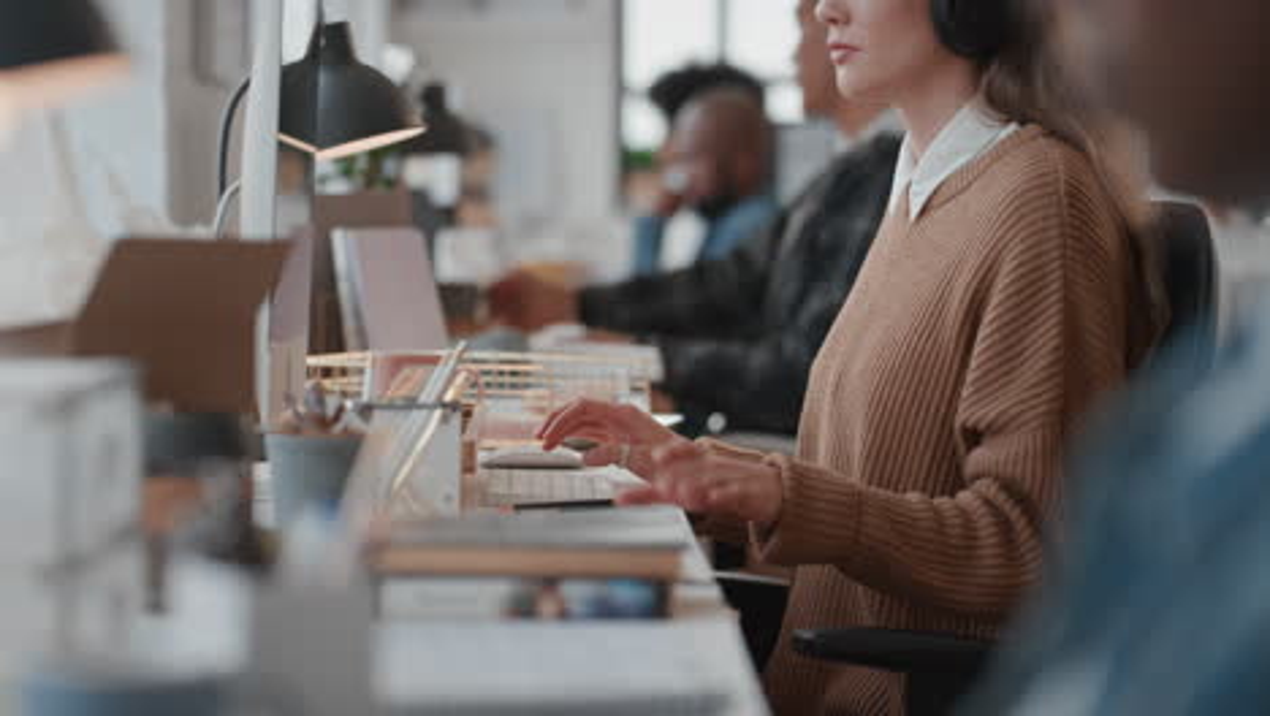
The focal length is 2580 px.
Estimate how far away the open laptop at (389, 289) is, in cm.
284.2
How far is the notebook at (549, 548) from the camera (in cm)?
150.1
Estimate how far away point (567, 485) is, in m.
2.104
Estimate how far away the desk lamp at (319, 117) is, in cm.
245.0
